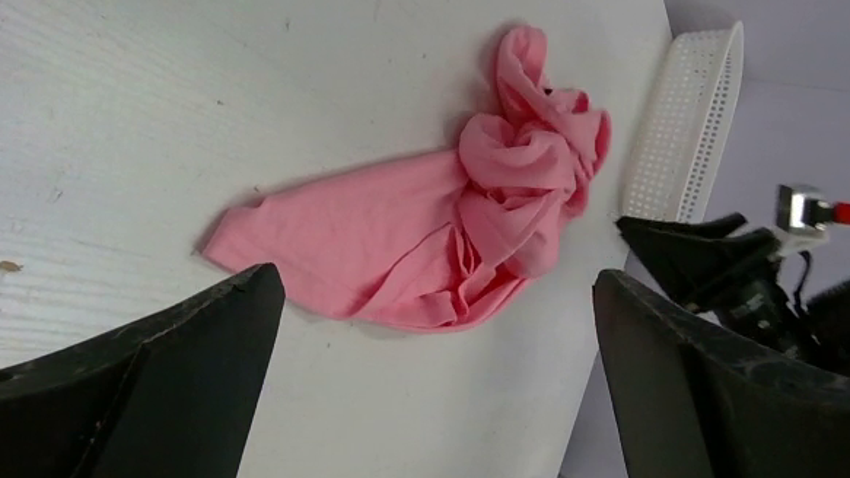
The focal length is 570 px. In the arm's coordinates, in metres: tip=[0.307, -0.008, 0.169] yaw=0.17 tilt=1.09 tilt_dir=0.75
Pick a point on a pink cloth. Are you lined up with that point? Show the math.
Pink cloth: pixel (423, 242)
Going straight down, the gripper lands at: (119, 182)
Gap right in the image ≈ 0.192 m
Gap up in the image ≈ -0.097 m
Image right, in the arm's axes = (cos(yaw), sin(yaw)) = (cos(0.17), sin(0.17)) = (0.986, 0.169)
Image up, in the arm's axes = (-sin(yaw), cos(yaw)) = (-0.169, 0.986)
Move = gap right · image right + gap up · image up = 0.192 · (0.986, 0.169) + (-0.097) · (-0.169, 0.986) = (0.206, -0.063) m
New position = tip + move = (0.307, -0.008) + (0.206, -0.063) = (0.513, -0.071) m
Distance to move = √(0.206² + (-0.063)²) = 0.215 m
Lined up (within 0.02 m)? 0.215 ≥ 0.02, so no
